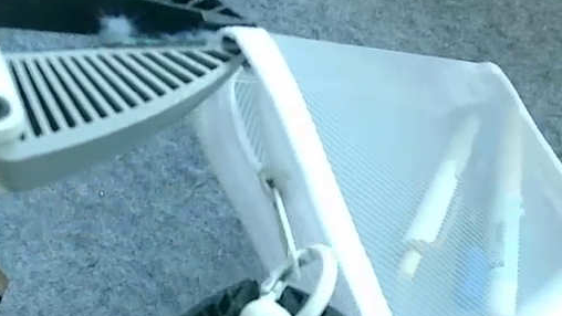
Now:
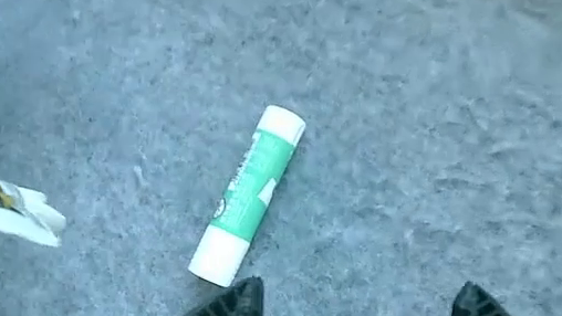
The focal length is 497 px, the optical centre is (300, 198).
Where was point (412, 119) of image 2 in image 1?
[278, 28]
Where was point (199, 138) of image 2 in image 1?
out of view
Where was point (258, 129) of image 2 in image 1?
out of view
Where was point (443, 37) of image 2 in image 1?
out of view
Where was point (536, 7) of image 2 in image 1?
out of view
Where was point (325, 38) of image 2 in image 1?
out of view
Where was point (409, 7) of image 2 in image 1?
out of view
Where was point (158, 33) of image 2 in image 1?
out of view
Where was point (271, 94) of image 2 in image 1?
out of view
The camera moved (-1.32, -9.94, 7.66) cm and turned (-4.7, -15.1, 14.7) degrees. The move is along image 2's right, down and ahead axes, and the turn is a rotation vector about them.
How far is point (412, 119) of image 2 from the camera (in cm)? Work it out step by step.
In image 1: (278, 28)
Lens distortion: small
Without the rotation = (278, 28) rotated by (4.7, 15.1, -14.7) degrees = (360, -26)
Disparity in y = -26 - 119 = -145 px
Pixels from centre = -26 - 198 = -224 px
Depth = (focal length * move down - pixels from centre * move ahead) / disparity = (497 * (-9.94) - (-224) * 7.66) / (-145) = (-4940.18 - (-1715.84)) / (-145) = -3224.34 / (-145) = 22.2 cm
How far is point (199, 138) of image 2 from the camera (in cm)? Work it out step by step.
In image 1: out of view, so can't triangulate
Depth ~ 24.9 cm
